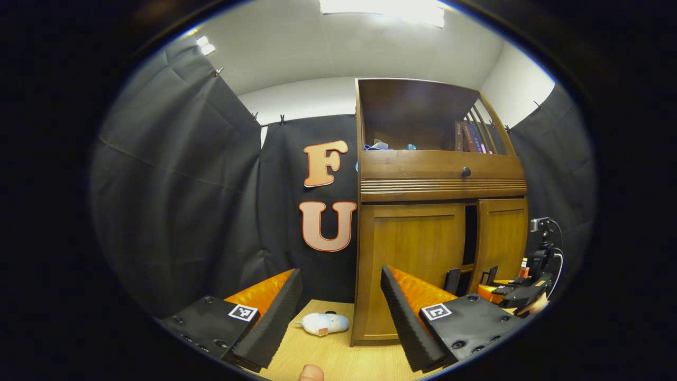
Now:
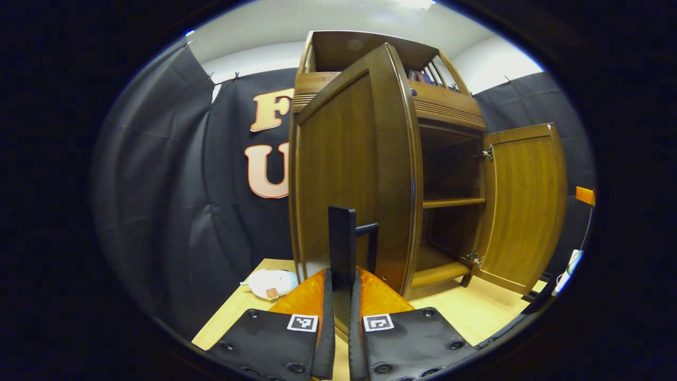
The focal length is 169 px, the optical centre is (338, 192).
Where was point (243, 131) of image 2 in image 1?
[296, 183]
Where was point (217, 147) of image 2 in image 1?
[270, 196]
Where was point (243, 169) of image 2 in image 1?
[297, 221]
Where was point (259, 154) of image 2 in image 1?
[314, 210]
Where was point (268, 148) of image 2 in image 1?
[323, 205]
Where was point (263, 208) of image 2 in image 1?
[314, 257]
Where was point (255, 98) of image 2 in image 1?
[305, 149]
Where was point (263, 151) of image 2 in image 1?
[317, 207]
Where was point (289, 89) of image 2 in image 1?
[338, 141]
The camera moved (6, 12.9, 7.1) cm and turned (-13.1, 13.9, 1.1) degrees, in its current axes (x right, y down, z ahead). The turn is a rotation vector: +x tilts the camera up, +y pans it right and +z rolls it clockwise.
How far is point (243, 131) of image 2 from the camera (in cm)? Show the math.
Same point in image 1: (296, 183)
Lens distortion: too large to triangulate
Estimated depth: about 81.0 cm
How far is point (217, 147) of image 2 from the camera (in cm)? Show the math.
Same point in image 1: (270, 196)
Lens distortion: too large to triangulate
Estimated depth: about 79.1 cm
